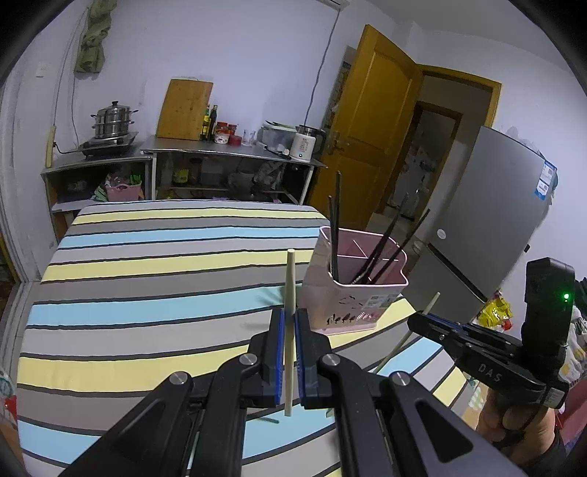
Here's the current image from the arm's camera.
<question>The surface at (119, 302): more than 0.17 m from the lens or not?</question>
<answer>Yes</answer>
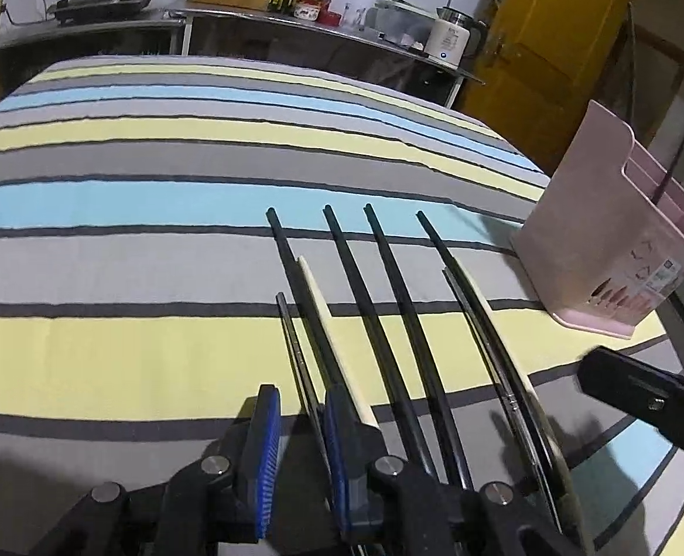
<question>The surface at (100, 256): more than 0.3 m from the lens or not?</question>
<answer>No</answer>
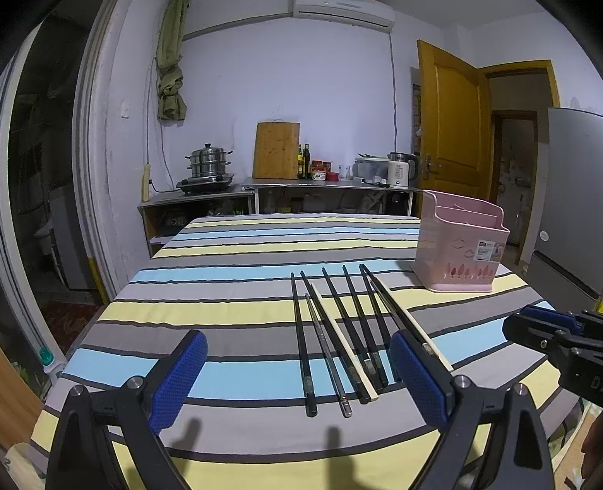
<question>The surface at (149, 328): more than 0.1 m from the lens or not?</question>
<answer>Yes</answer>
